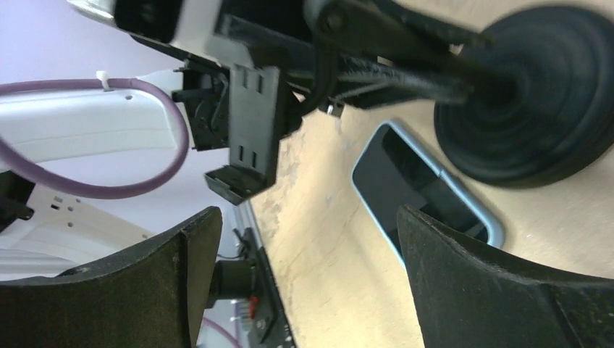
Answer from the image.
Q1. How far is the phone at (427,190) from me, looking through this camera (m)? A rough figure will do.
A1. 0.24 metres

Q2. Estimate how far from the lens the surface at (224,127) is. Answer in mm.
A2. 274 millimetres

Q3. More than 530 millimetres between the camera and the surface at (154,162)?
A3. yes

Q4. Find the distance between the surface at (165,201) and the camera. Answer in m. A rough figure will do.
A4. 0.73 metres

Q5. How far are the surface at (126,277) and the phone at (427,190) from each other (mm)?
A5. 216 millimetres

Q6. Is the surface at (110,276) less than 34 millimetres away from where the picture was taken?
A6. no

